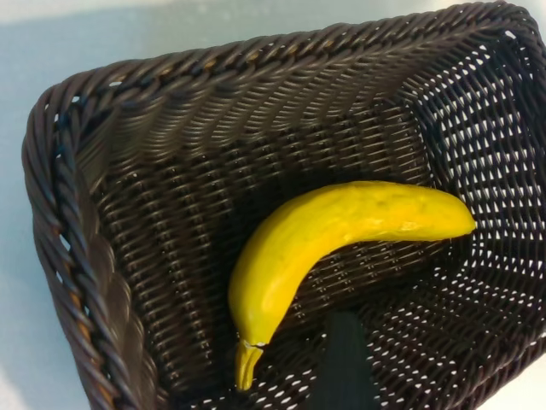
Prompt: Please tell me the depth of point [333, 88] as seen from the camera. Tell me briefly.
Response: That's 0.295 m.

Prompt: I want to know how far the banana at [333, 231] is from the camera. Tell me briefly.
Response: Depth: 0.273 m.

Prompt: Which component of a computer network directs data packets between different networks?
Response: A router

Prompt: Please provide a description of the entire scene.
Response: A yellow banana, possibly an artificial one, lies inside a dark brown woven basket with a thick braided rim. The basket rests on a pale surface, and light shows through the gaps in its weave. A dark, blurred object, which may be part of the gripper, extends into view from the bottom edge.

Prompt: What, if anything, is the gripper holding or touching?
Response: The gripper does not appear to be holding anything.

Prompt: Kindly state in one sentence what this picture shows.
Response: The picture shows a yellow banana lying in a dark woven basket, viewed from above.

Prompt: Find the depth of point [485, 354]. Tell me briefly.
Response: 0.277 m from the camera.

Prompt: For this image, determine the depth of point [103, 24]. Tell me briefly.
Response: It's 0.275 m away.

